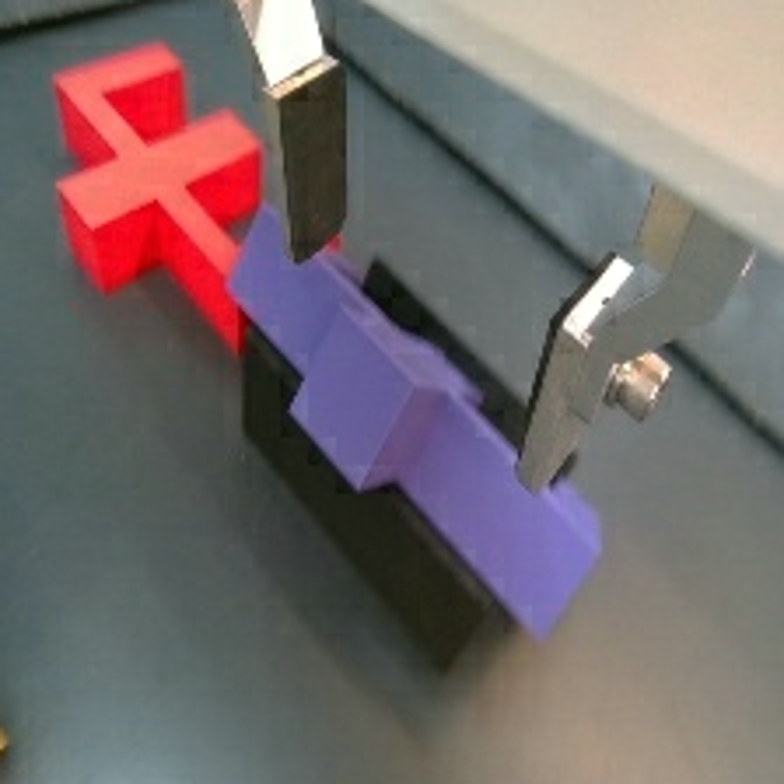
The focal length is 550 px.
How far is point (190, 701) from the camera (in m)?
0.195
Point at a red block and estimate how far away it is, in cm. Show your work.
Position in the image: (155, 190)
Edge pixels: (61, 197), (257, 197)
Apparent span = 257 - 61 = 196 px
True span ≈ 10.2 cm
Distance from the camera = focal length × true span / apparent span = 550 × 10.2 / 196 = 28.6 cm
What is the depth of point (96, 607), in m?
0.203
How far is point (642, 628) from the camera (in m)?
0.249
